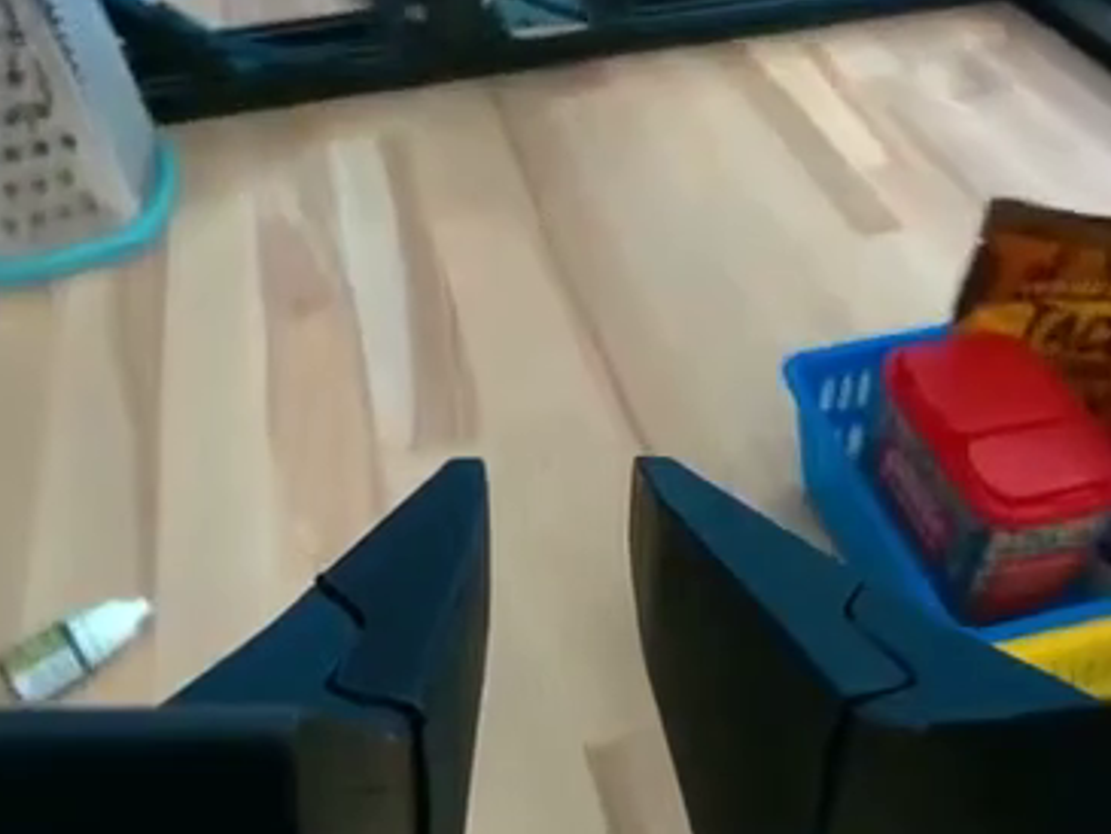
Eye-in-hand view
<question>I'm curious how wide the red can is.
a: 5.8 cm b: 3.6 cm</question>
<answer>a</answer>
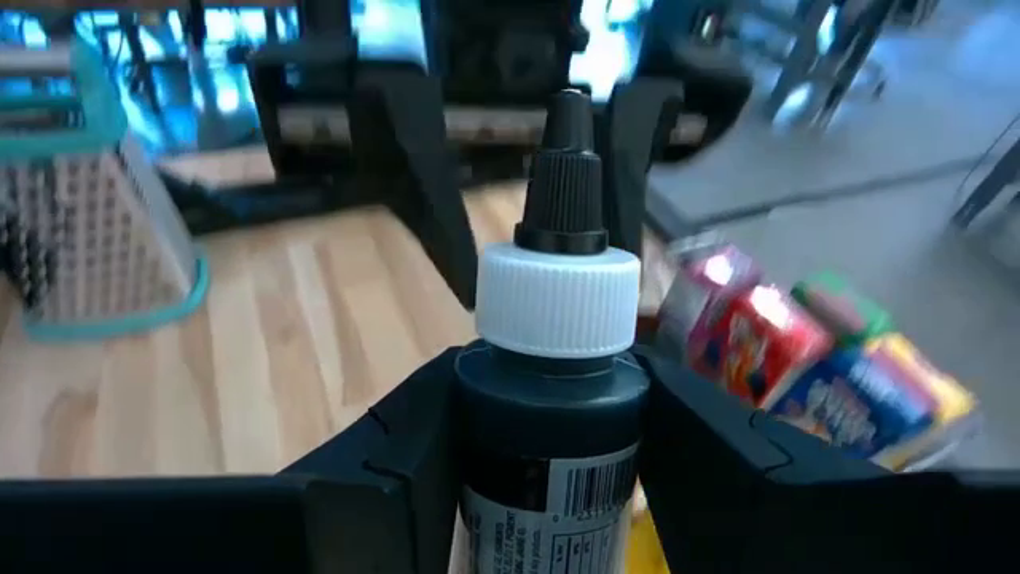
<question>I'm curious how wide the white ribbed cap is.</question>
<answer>1.6 cm</answer>
